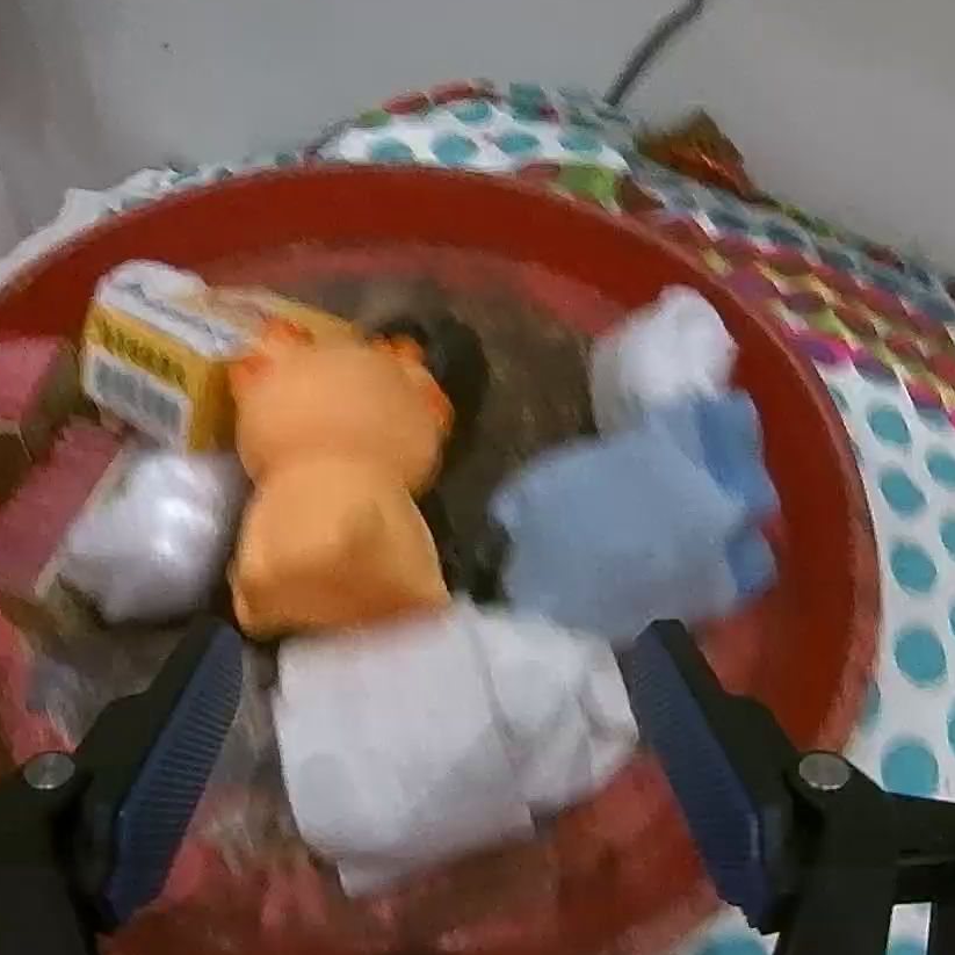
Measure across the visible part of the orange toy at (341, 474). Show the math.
Physical size ≈ 6.9 cm
Opposite edges: (340, 626), (342, 343)
Size in pixels = √((342 − 340)² + (626 − 343)²) = 283 px
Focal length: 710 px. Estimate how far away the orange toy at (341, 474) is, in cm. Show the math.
Depth = focal length × physical size / size in pixels = 710 × 6.9 / 283 = 17.3 cm
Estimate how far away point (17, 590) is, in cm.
17.2
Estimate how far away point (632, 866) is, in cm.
15.2
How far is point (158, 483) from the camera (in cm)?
19.0
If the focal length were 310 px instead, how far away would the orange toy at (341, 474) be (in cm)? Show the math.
Depth = focal length × physical size / size in pixels = 310 × 6.9 / 283 = 7.6 cm
